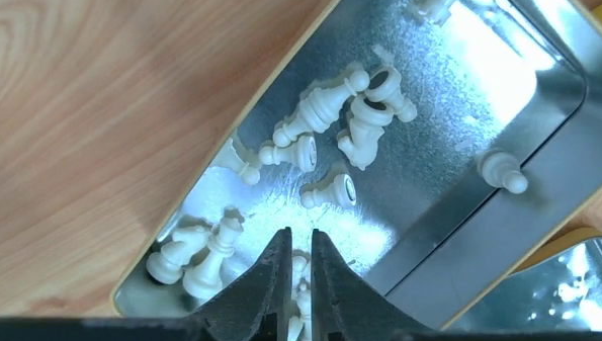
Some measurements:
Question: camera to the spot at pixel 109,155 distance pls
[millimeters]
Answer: About 203 mm from the camera.

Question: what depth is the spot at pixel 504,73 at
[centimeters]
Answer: About 18.3 cm from the camera.

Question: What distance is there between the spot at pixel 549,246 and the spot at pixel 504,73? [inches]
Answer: Best guess: 3.6 in.

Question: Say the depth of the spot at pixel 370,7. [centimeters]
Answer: Maybe 17.6 cm.

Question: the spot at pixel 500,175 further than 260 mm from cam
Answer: no

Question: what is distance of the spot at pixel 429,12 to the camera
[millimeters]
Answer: Estimated at 162 mm.

